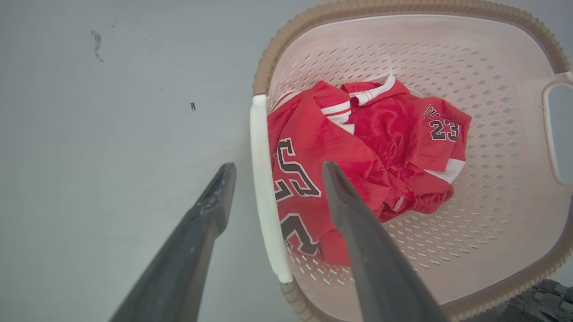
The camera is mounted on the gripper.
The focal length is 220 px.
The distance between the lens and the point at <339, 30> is 6.7 inches.
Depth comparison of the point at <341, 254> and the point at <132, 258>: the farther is the point at <132, 258>.
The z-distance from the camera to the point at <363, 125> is 11.0 inches.
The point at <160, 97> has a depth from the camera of 11.2 inches.
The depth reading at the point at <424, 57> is 9.6 inches.
